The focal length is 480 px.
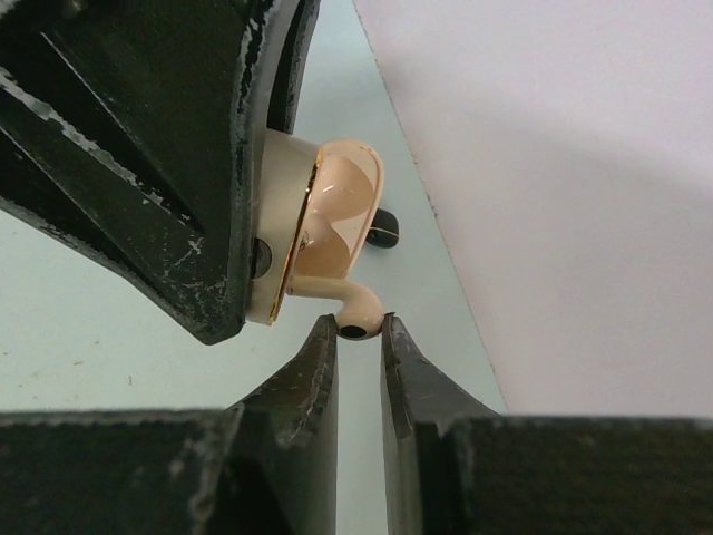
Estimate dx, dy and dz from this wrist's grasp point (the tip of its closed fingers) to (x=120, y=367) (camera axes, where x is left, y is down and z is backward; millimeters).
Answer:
(171, 54, -195)

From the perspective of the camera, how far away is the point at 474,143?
632 mm

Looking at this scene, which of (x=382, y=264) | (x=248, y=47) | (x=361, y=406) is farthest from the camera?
(x=382, y=264)

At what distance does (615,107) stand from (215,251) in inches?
21.83

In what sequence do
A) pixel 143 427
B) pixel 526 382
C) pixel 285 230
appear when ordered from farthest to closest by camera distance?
1. pixel 526 382
2. pixel 285 230
3. pixel 143 427

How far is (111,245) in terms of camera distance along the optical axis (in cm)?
10.7

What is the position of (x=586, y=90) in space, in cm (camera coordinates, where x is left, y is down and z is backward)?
(-25.9, -19.9, -53.4)

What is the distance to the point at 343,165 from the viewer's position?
0.129 m

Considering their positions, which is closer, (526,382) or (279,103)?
(279,103)

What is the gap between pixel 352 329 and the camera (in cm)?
13.7

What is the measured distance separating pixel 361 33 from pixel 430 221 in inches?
10.45

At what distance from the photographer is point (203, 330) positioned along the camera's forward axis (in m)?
0.122

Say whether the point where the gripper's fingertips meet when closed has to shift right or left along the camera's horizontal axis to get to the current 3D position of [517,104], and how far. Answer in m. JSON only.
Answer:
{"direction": "right", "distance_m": 0.195}

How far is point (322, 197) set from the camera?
0.432 ft

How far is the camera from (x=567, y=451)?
3.2cm

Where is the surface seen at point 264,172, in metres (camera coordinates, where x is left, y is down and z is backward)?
(0.021, -0.021, -0.108)

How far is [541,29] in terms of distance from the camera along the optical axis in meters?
0.534

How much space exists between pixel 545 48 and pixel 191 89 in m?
0.561

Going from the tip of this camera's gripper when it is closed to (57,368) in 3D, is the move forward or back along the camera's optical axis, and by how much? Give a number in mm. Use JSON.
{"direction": "forward", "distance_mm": 166}

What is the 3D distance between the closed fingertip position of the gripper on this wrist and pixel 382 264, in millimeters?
434

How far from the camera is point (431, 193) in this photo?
2.279 feet

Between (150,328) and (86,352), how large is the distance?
0.047 m

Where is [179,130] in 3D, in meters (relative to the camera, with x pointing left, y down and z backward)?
(0.033, -0.025, -0.089)

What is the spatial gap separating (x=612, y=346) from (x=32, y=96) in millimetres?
698

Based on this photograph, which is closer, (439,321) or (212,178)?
(212,178)
